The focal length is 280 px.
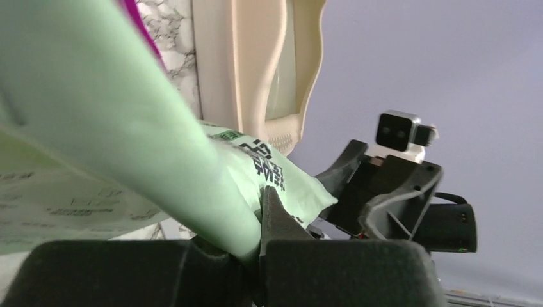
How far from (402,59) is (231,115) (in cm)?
52.3

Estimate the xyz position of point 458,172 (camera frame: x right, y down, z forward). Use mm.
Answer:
(461, 39, 689)

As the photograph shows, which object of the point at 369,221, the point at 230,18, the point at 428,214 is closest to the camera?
the point at 369,221

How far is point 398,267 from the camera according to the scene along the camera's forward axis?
0.106ft

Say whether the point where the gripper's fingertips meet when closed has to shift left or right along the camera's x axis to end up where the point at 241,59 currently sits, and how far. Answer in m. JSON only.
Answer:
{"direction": "left", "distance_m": 0.037}

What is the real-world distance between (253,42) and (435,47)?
523 mm

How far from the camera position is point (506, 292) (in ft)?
2.282

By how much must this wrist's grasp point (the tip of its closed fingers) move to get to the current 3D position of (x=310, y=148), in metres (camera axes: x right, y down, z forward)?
(0.116, -0.043, 0.673)

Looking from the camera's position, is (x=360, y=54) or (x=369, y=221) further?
(x=360, y=54)

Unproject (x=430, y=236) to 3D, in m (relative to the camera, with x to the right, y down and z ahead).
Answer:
(0.180, 0.092, 0.316)

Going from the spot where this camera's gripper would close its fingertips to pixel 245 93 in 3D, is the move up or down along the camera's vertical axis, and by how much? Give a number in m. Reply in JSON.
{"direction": "up", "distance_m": 0.106}

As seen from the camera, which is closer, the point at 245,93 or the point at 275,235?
the point at 275,235

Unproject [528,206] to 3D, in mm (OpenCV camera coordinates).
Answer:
(595, 118, 642)

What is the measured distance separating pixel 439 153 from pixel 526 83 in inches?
8.83

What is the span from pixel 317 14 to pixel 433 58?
1.065 ft

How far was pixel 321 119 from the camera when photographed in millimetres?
796

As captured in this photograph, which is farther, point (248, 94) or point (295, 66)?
point (295, 66)

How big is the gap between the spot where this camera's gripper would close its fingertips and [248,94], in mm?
257

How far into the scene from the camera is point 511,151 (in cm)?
63.6

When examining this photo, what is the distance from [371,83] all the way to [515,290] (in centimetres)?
63.4

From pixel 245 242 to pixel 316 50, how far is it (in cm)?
56.5

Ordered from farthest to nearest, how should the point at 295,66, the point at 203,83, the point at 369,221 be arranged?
the point at 295,66 > the point at 203,83 > the point at 369,221

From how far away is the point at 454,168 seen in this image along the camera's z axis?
27.19 inches

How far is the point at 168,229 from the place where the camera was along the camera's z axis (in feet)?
1.226

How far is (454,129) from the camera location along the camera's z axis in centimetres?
67.6

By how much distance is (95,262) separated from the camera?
0.033 m

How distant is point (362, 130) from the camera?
2.495 ft
